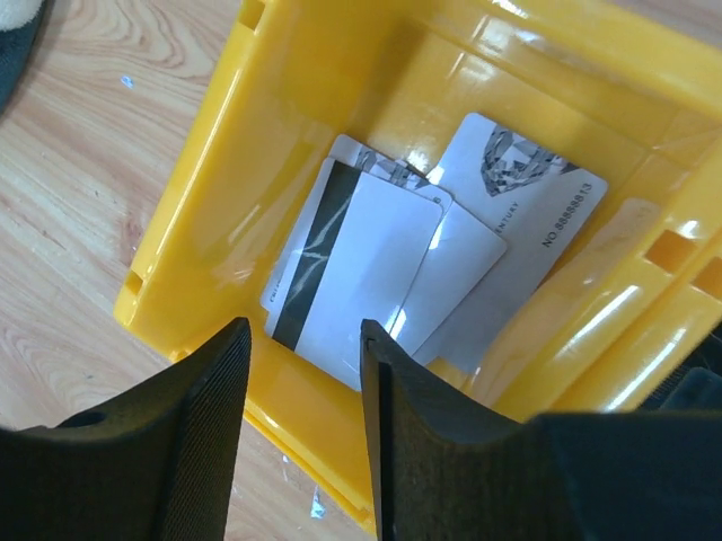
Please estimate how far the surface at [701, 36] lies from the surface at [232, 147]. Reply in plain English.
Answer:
Straight-line distance, the surface at [701, 36] to the surface at [232, 147]: 0.147 meters.
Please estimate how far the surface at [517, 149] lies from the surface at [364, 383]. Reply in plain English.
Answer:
Straight-line distance, the surface at [517, 149] to the surface at [364, 383]: 0.099 meters.
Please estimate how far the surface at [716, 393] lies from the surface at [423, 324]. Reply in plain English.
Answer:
Straight-line distance, the surface at [716, 393] to the surface at [423, 324]: 0.098 meters.
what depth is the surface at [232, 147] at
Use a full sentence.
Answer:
Measured from the camera, the surface at [232, 147] is 0.139 meters away.
